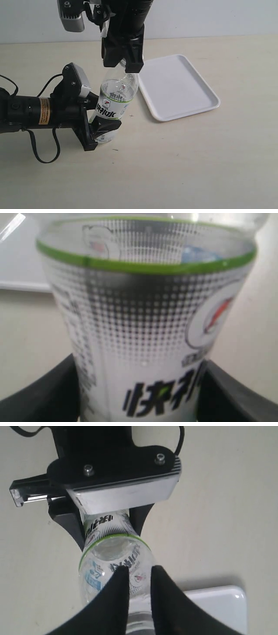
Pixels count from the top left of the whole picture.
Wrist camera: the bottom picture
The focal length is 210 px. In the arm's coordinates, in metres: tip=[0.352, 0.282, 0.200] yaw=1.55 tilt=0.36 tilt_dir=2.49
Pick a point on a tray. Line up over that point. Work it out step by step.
Tray: pixel (217, 609)
Going straight down, the gripper lands at: (106, 536)
Gap right in the picture ≈ 0.196 m
Gap up in the picture ≈ -0.130 m
Picture right, in the arm's axes = (cos(yaw), sin(yaw)) = (cos(1.55), sin(1.55)) = (0.021, 1.000)
Picture up, in the arm's axes = (-sin(yaw), cos(yaw)) = (-1.000, 0.021)
Move = gap right * picture right + gap up * picture up = 0.196 * (0.021, 1.000) + (-0.130) * (-1.000, 0.021) = (0.134, 0.193) m
New position = tip + move = (0.352, 0.282) + (0.134, 0.193) = (0.486, 0.475) m
Distance to move = sqrt(0.134^2 + 0.193^2) = 0.235 m
Lined up to begin with (within 0.02 m)? 0.235 >= 0.02, so no
